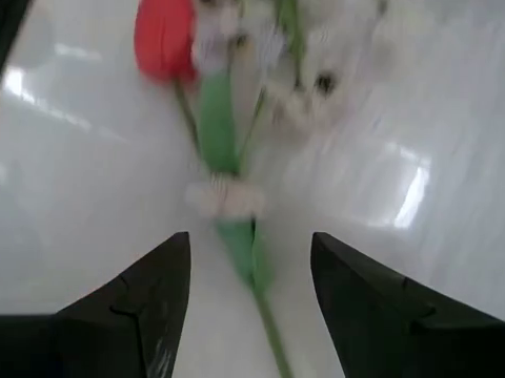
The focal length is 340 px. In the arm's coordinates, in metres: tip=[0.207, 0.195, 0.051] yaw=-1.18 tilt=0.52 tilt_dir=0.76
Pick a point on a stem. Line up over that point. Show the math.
Stem: pixel (261, 300)
Where the gripper would land: (263, 244)
Offset right in the image ~ -0.003 m
Offset up in the image ~ -0.026 m
Image right, in the arm's axes = (cos(yaw), sin(yaw)) = (cos(-1.18), sin(-1.18)) = (0.381, -0.925)
Image up, in the arm's axes = (-sin(yaw), cos(yaw)) = (0.925, 0.381)
Move = offset right * image right + offset up * image up = -0.003 * (0.381, -0.925) + (-0.026) * (0.925, 0.381) = (-0.025, -0.007) m
New position = tip + move = (0.207, 0.195) + (-0.025, -0.007) = (0.182, 0.188) m
Distance to move = sqrt((-0.025)**2 + (-0.007)**2) = 0.026 m
Already lined up (within 0.02 m)? 0.026 >= 0.02, so no
